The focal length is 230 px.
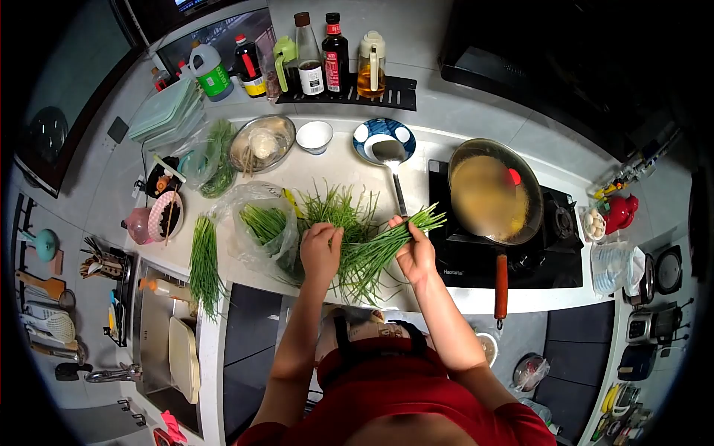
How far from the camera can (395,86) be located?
58.1 cm

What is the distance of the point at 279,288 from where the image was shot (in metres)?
0.655

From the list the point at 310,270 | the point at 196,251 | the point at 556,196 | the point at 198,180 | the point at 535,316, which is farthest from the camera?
the point at 535,316

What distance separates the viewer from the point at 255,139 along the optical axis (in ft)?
2.394

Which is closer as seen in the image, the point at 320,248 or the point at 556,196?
the point at 320,248

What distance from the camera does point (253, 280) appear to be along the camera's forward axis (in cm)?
63.8

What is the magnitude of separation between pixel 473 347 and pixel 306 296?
0.323 meters

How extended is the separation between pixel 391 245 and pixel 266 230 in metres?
0.401

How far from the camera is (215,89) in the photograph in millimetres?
651

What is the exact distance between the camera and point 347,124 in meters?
0.785

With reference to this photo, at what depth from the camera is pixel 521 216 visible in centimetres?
51.2

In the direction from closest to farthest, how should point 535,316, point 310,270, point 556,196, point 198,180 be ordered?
1. point 310,270
2. point 198,180
3. point 556,196
4. point 535,316

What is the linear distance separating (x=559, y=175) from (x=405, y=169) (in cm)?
90.1

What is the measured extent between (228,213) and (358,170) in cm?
46.4

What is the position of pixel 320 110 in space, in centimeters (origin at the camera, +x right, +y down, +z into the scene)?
(-13.4, -41.7, 75.4)

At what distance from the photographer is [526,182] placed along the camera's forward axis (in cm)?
53.4

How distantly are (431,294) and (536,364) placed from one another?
5.254 feet

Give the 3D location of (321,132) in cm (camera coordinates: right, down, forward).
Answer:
(-11.7, -30.8, 71.4)

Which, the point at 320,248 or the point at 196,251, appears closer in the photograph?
the point at 320,248

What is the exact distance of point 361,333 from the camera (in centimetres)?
47.9

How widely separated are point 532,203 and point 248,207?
89.5 cm

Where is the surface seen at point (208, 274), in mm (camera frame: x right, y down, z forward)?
(-482, 162, 619)
